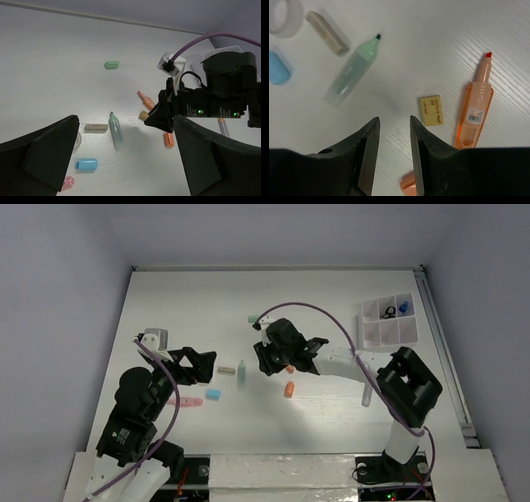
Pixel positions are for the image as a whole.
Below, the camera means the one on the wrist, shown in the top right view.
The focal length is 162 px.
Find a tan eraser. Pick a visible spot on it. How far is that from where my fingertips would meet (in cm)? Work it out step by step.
Where the fingertips would meet: at (394, 120), depth ≈ 14.9 cm
Tan eraser: at (431, 110), depth ≈ 17.8 cm
Ahead = object depth − fingertip depth = 17.8 − 14.9 = 2.9 cm
Right of the fingertips ≈ 4.0 cm
Down from the fingertips ≈ -0.6 cm
Distance = √(ahead² + right² + down²) = √(2.9² + 4.0² + (-0.6)²) = 5.0 cm
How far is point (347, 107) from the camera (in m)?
0.21
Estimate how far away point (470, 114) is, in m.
0.17
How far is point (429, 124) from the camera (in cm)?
18.2
